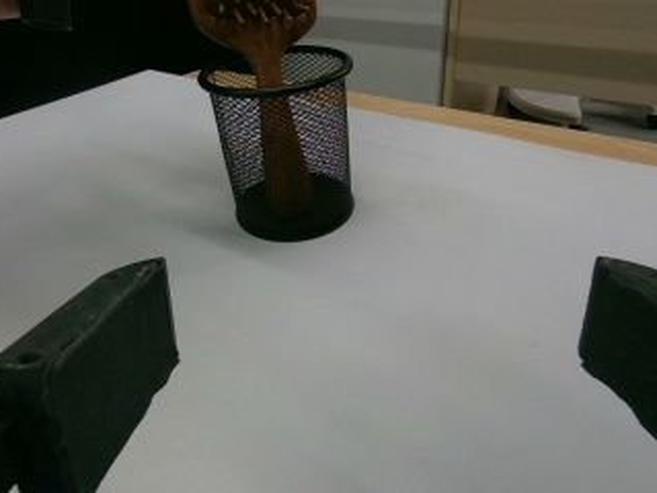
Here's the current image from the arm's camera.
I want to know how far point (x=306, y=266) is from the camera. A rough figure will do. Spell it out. Two hundred sixty-nine millimetres.
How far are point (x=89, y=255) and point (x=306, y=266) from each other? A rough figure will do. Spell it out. One hundred forty-four millimetres.
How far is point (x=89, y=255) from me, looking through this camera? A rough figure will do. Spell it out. Two hundred ninety-one millimetres.
